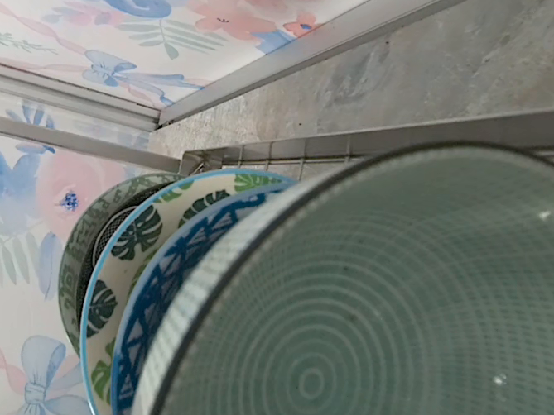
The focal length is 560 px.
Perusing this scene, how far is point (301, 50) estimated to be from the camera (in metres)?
0.442

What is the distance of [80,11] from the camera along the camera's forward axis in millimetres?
482

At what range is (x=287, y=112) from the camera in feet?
1.350

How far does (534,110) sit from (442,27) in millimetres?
72

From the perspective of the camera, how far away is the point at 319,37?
421mm

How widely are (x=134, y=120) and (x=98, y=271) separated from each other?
24.33 inches

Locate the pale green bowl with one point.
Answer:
[422,393]

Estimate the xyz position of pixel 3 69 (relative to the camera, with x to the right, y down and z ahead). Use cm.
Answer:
(-37.9, -17.9, 69.6)

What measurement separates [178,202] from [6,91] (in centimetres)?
61.7

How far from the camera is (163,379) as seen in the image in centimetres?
8.2

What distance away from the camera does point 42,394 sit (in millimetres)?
757

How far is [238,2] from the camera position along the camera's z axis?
41.3cm

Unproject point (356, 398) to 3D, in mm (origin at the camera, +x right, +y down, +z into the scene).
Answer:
(16, 40, 143)

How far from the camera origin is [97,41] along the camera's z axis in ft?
1.829
